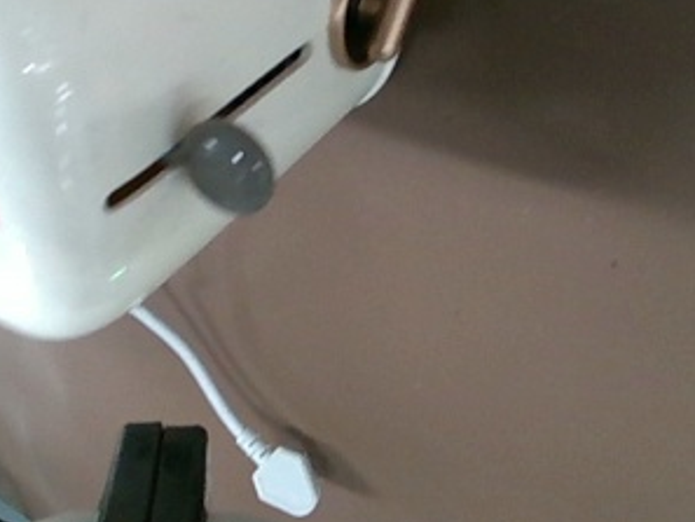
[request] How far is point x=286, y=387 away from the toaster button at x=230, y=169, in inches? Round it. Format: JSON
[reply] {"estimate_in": 12}
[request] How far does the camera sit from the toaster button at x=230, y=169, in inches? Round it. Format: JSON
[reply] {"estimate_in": 8}
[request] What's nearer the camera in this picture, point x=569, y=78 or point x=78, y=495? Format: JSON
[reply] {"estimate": "point x=569, y=78"}
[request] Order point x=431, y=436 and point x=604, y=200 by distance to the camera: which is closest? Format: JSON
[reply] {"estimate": "point x=604, y=200"}
